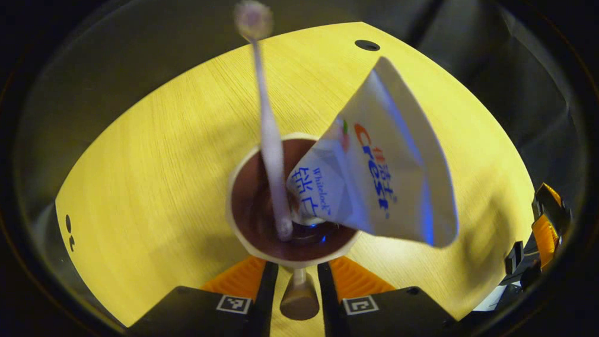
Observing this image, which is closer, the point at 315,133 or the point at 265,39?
the point at 315,133

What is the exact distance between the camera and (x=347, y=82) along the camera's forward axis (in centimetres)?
25.5

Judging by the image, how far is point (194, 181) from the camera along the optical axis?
0.211m

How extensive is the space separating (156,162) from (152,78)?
0.172m

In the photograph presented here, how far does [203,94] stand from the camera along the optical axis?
0.254 metres

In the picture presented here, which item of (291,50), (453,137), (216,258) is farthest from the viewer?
(291,50)

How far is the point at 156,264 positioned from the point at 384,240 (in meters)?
0.295

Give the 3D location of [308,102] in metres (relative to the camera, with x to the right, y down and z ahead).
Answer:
(0.013, -0.101, 0.243)

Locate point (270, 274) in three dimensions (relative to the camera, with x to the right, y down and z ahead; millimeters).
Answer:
(-18, 74, 99)

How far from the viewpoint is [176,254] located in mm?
180

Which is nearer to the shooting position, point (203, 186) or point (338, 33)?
point (203, 186)

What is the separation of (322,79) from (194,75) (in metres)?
0.228

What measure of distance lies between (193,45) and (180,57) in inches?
1.23

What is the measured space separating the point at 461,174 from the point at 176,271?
420 mm

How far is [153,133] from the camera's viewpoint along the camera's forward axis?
0.235m

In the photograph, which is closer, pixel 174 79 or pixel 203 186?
pixel 203 186

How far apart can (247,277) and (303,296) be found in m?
0.035

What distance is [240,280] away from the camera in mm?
86

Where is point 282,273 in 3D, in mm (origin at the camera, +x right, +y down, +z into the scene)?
(-17, 119, 162)

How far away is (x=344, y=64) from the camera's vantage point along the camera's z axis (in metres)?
0.270

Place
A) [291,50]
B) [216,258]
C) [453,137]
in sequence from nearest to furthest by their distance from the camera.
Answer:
[216,258] → [453,137] → [291,50]

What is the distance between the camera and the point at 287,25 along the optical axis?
0.274 m

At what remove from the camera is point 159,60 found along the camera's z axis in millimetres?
188
